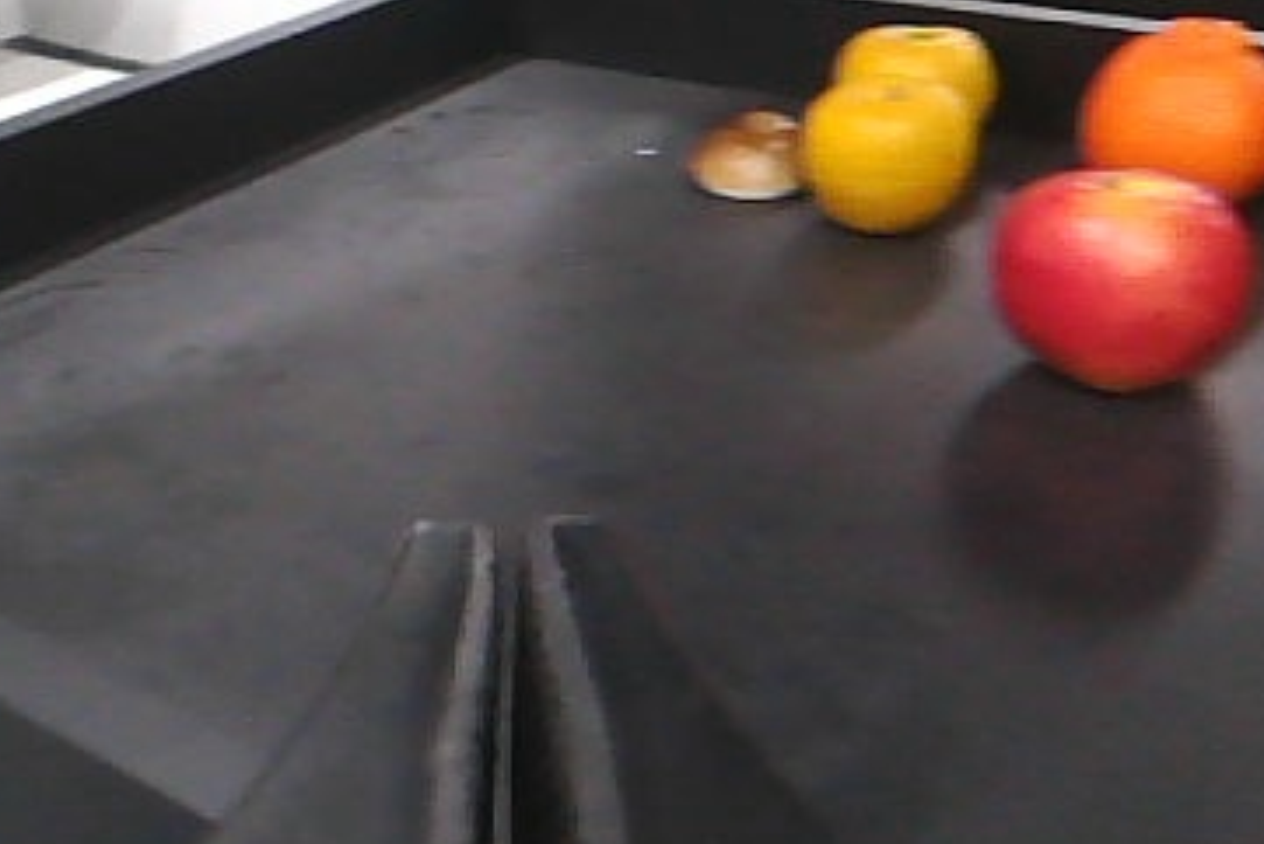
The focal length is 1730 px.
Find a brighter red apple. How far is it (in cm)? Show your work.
Location: (1122, 271)
Opposite edges: (1123, 169), (1123, 390)
Apparent span = 390 - 169 = 221 px
Physical span ≈ 8.9 cm
Depth = focal length · physical span / apparent span = 1730 · 8.9 / 221 = 69.7 cm
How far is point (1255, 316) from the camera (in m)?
0.767
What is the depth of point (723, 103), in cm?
107.5
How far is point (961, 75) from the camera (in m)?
0.923
